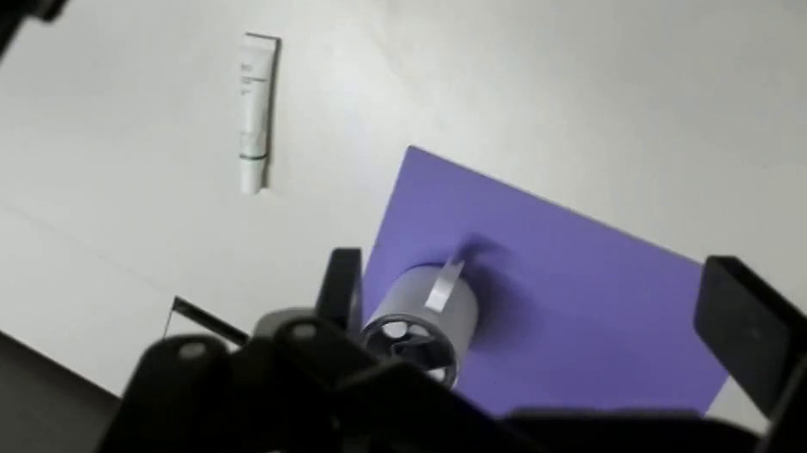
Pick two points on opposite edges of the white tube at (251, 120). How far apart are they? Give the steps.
True size: about 14.3 cm
Edges: (244, 193), (260, 36)
Apparent size = sqrt((260 - 244)^2 + (193 - 36)^2) = 158 px
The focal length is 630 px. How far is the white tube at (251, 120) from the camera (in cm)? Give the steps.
Distance from the camera = focal length * true size / apparent size = 630 * 14.3 / 158 = 57.0 cm
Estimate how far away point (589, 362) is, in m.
0.565
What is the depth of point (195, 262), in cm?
64.6
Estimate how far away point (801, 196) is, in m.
0.477
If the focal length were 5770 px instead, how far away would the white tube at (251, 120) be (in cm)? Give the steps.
Distance from the camera = focal length * true size / apparent size = 5770 * 14.3 / 158 = 522.2 cm
